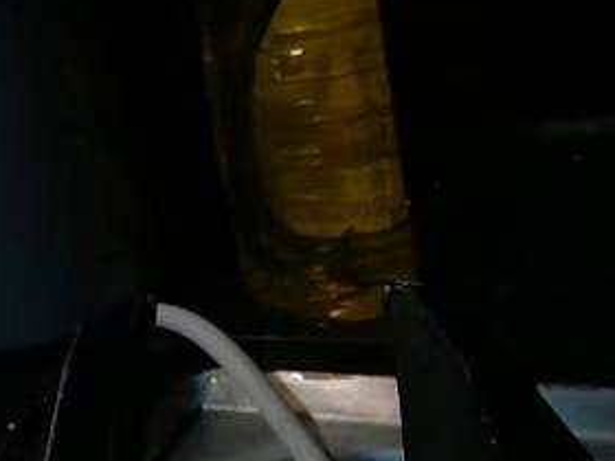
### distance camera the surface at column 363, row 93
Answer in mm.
357

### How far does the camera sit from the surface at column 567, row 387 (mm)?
335

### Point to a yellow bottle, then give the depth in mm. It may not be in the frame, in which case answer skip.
column 326, row 113, 367 millimeters

